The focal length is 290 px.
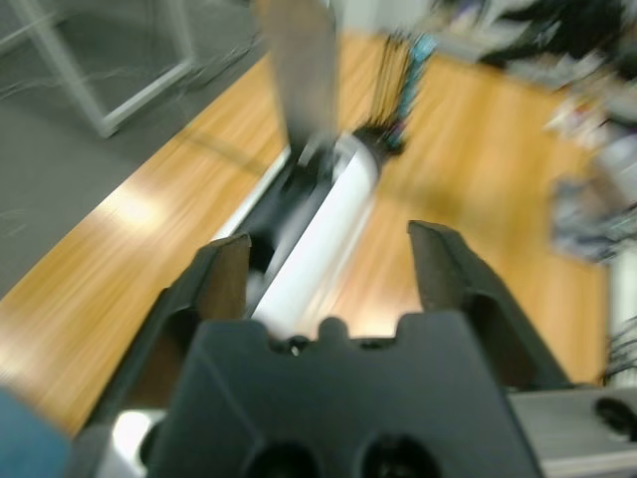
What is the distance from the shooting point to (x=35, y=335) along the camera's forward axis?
0.388 metres

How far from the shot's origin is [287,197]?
0.792 ft

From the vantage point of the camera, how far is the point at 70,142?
5.030 feet

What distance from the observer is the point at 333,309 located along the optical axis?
16.77 inches

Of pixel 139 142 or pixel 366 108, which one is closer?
pixel 366 108

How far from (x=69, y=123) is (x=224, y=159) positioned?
170.3cm

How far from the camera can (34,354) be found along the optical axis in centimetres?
37.8

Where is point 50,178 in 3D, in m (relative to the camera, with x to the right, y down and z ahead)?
(-1.345, -0.389, 1.422)

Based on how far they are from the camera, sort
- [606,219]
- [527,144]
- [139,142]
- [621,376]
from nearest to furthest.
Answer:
[621,376] < [606,219] < [527,144] < [139,142]

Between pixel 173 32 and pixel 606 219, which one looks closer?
pixel 606 219

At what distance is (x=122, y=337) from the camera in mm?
395

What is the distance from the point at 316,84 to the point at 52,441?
47.4 centimetres

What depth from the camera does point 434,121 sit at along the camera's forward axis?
634 mm

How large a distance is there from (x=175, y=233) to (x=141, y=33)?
95.18 inches

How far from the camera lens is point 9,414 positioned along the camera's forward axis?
341 mm

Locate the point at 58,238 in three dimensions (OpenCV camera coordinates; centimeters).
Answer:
(-117.2, -8.7, 128.3)

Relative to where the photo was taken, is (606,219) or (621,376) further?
(606,219)

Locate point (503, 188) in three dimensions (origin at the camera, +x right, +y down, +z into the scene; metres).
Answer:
(0.334, -0.130, 0.553)

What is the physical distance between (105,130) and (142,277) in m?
1.593

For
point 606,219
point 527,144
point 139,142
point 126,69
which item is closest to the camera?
point 606,219

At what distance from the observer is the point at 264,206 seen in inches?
9.35

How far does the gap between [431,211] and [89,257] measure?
1.818ft

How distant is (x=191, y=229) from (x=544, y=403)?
500 millimetres
